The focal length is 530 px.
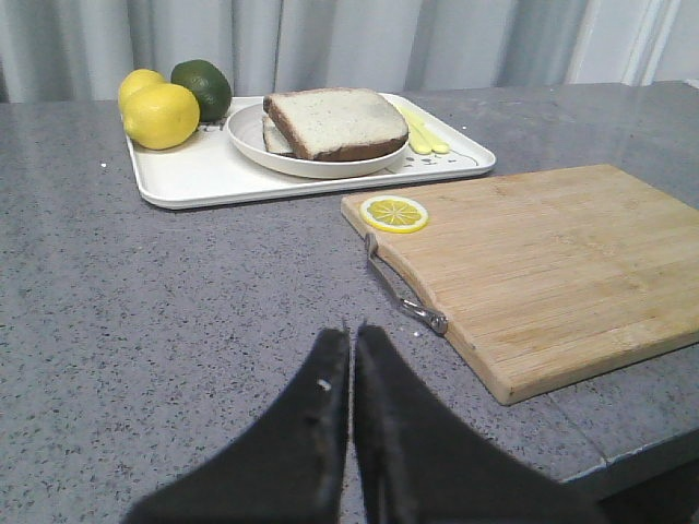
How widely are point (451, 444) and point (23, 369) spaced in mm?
304

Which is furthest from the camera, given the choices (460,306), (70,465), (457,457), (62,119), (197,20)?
(197,20)

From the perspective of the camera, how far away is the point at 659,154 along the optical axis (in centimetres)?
69.4

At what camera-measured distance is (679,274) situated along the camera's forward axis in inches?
16.37

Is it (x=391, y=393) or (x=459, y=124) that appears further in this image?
(x=459, y=124)

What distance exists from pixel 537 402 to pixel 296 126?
0.340 metres

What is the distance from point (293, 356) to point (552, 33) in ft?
2.741

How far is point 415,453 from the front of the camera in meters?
0.070

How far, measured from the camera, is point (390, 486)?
69 mm

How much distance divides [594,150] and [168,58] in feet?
1.870

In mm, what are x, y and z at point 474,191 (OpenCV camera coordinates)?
(119, -44, 513)

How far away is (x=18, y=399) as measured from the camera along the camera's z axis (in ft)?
0.930

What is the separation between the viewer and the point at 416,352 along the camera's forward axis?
1.107 ft

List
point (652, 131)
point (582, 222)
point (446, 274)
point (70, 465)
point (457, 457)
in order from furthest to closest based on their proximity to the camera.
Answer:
point (652, 131), point (582, 222), point (446, 274), point (70, 465), point (457, 457)

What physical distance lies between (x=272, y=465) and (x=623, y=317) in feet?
1.158

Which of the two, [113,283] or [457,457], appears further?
[113,283]

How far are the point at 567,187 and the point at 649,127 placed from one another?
35.3 centimetres

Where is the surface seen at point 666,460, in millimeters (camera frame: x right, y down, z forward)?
(181, 128, 309)

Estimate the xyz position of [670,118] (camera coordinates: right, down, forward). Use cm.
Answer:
(49.6, -18.5, 83.9)

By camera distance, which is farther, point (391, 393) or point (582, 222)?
point (582, 222)

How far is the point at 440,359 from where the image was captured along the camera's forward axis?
0.333 meters

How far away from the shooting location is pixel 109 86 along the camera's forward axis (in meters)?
0.689

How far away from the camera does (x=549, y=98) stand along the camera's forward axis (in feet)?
2.898
